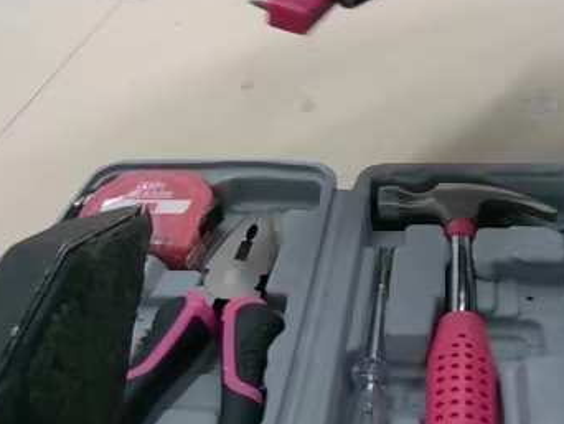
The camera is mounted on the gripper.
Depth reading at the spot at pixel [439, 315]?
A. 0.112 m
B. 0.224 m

B.

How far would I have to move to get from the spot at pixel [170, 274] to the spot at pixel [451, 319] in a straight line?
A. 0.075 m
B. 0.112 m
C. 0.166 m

B.

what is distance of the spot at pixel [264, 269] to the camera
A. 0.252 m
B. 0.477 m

A.

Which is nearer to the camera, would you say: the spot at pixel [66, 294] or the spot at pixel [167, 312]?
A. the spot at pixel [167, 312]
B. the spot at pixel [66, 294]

B.

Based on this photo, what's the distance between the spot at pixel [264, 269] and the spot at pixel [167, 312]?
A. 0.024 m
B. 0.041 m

B.

